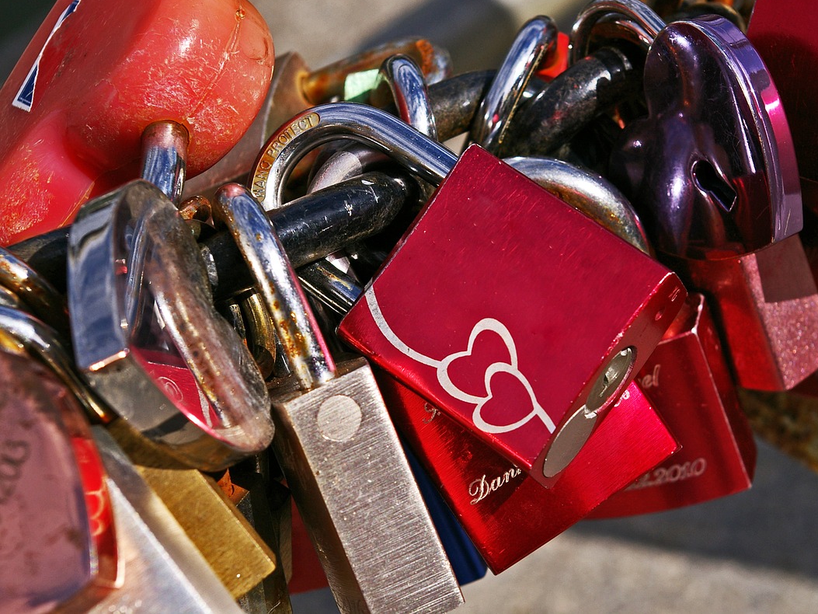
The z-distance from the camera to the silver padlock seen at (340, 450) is 0.216 metres.
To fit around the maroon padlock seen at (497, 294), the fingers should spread 0.038 metres.
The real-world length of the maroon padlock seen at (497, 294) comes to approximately 0.066 metres.
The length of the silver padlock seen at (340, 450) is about 0.071 metres.
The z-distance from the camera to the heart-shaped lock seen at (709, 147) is 0.234 metres.
